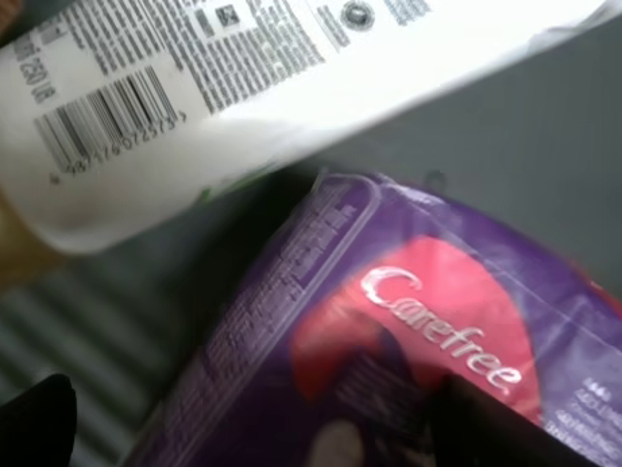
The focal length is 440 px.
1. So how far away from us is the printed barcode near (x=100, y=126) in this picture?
Depth: 8.8cm.
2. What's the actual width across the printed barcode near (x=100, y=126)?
I'd say 1.3cm.
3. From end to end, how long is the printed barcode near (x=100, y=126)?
It measures roughly 2.6cm.
